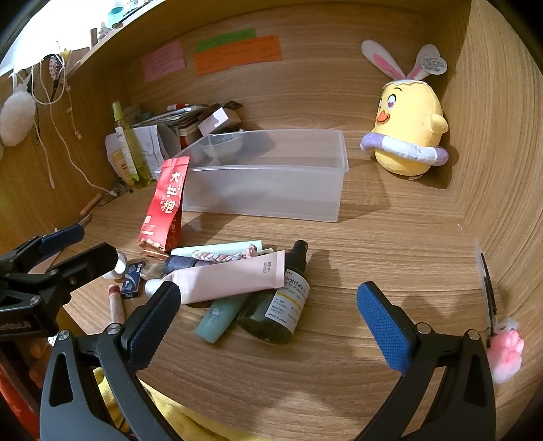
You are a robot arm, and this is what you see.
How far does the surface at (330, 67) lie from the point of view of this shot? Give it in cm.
About 32.7 cm

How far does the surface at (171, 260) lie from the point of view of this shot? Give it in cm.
About 19.6 cm

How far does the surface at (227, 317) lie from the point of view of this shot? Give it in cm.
About 15.5 cm

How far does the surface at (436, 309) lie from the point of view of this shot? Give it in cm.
About 13.6 cm

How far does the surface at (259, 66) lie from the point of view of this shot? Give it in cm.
About 35.9 cm

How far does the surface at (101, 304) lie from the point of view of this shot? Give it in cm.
About 18.3 cm

